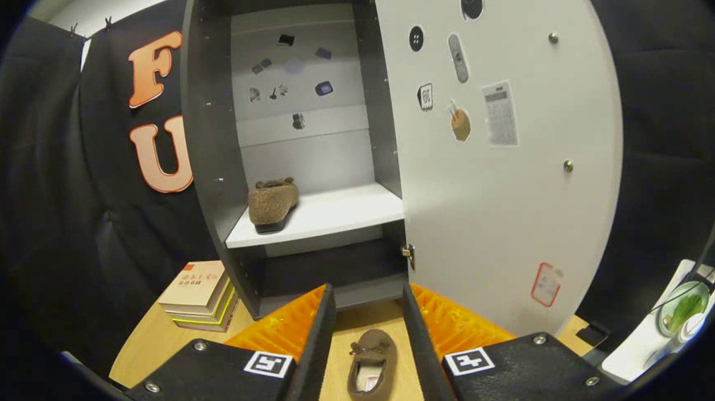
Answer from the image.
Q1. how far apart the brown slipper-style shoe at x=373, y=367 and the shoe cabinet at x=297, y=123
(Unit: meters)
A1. roughly 0.657m

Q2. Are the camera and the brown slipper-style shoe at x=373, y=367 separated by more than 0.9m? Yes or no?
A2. No

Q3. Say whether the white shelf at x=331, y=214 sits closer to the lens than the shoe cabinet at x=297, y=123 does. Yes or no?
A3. Yes

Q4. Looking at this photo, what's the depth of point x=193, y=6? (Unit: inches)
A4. I'd estimate 11.1in.

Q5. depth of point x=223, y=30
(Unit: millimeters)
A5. I'd estimate 484mm.

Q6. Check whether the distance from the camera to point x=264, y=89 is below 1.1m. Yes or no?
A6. Yes

